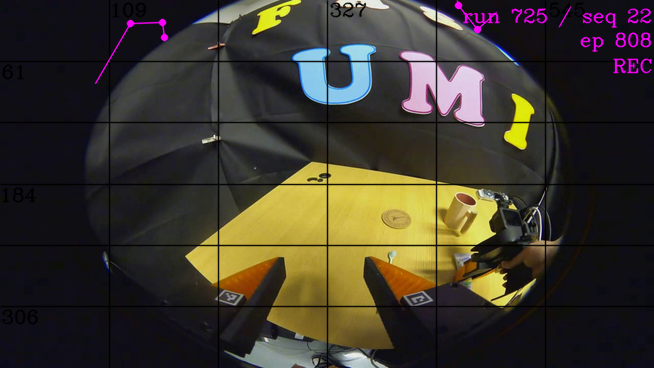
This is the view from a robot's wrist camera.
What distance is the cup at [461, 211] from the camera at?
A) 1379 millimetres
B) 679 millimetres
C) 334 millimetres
C)
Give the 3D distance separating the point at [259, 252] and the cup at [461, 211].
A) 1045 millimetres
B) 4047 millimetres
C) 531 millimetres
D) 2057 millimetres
C)
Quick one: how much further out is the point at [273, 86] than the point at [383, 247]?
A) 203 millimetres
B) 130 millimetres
A)
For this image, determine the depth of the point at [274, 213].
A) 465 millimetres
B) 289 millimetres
A)
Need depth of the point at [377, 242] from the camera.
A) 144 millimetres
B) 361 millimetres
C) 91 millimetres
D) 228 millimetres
B)
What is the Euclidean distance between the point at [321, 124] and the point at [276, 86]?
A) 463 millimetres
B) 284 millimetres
B)
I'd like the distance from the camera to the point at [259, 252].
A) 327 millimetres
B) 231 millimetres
A)
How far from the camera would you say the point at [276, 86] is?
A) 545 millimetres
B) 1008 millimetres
A)
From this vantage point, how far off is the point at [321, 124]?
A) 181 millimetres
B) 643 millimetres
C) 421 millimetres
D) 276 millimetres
B)
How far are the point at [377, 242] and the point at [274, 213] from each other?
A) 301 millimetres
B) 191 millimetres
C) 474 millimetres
A)
